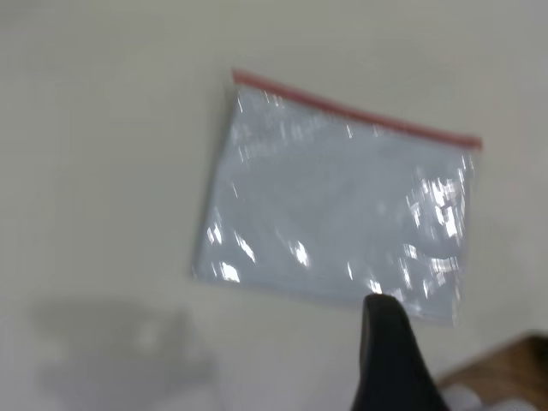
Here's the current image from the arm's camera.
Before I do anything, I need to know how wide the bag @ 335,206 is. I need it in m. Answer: 0.318
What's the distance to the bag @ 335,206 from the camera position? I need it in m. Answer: 0.608
